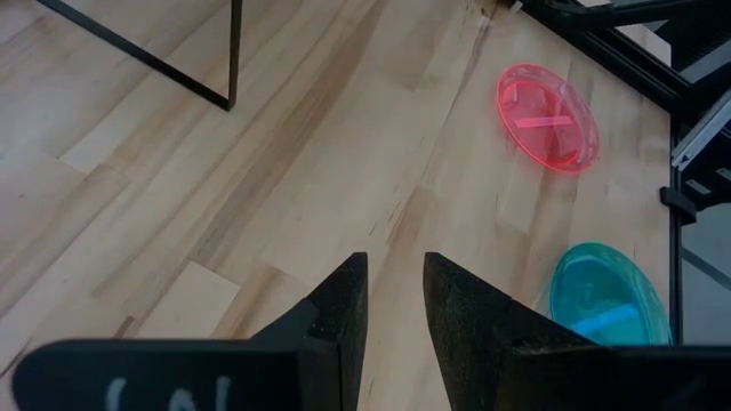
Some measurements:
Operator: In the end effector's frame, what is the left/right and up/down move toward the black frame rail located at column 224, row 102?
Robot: Left by 139 mm, up by 33 mm.
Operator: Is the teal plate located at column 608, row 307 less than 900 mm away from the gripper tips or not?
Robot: Yes.
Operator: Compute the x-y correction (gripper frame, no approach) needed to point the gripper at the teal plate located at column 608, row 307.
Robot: Right by 248 mm, down by 179 mm.
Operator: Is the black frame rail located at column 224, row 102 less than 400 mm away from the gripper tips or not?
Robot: Yes.
